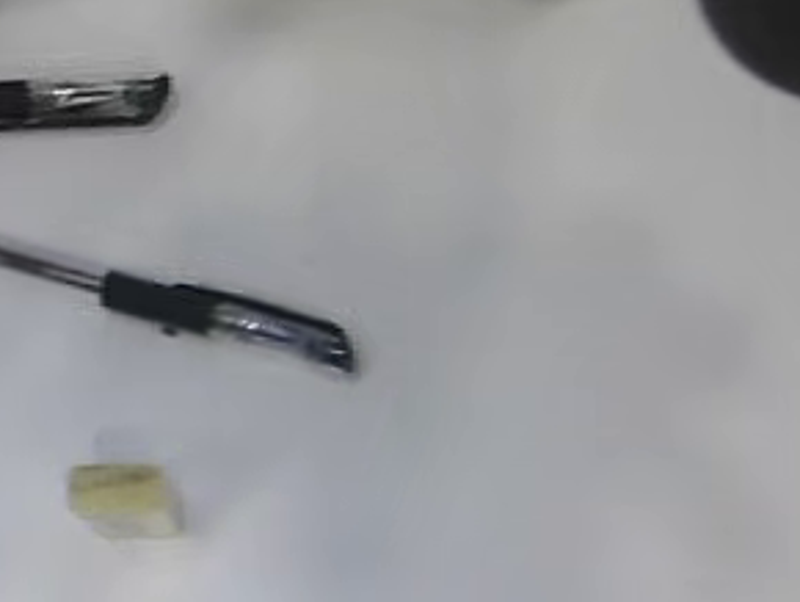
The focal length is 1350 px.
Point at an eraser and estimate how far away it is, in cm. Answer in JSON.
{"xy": [125, 498], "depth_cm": 31.9}
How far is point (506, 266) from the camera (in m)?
0.36
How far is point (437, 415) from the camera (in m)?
0.35
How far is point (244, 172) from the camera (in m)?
0.37
